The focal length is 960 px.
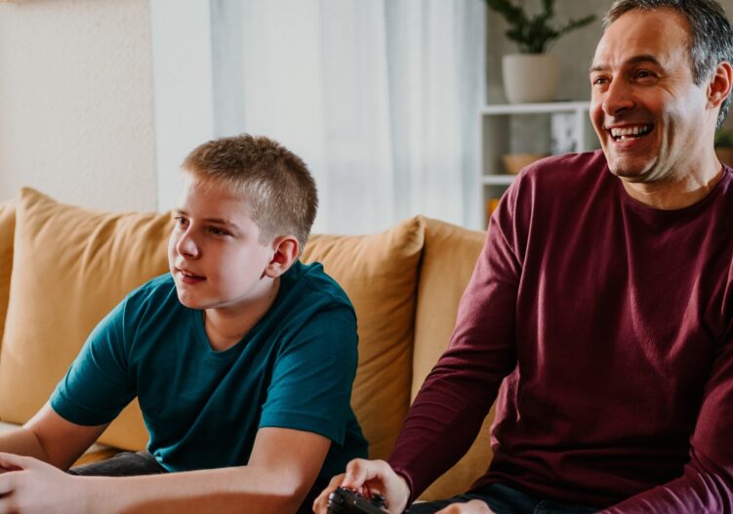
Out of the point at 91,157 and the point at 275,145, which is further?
the point at 91,157

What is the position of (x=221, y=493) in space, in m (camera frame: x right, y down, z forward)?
(-0.19, 0.31, 1.25)

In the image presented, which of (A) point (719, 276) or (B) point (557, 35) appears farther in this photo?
(B) point (557, 35)

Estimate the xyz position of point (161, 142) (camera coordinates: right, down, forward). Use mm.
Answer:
(-560, -314, 2611)

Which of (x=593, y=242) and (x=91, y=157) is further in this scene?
(x=91, y=157)

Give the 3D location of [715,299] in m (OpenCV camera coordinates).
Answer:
(0.45, 0.05, 1.23)

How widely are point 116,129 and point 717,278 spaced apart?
1856 millimetres

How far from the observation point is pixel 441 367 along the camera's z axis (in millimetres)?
1433

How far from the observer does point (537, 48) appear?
4.30 meters

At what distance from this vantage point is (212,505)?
1249mm

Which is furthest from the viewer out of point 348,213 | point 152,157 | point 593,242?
point 348,213

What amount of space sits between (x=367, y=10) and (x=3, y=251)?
1638 mm

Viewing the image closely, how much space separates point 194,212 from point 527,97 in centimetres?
312

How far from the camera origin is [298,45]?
306cm

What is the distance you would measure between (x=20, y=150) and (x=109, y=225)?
900 mm

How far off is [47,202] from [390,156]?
1.56 m

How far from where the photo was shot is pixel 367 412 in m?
1.67

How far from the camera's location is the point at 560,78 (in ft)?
15.6

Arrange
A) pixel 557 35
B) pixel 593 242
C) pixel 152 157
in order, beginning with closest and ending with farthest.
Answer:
pixel 593 242, pixel 152 157, pixel 557 35

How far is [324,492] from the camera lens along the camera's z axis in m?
1.15

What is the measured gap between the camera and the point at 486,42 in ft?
16.0

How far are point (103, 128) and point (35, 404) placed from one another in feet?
3.04

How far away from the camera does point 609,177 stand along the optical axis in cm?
140
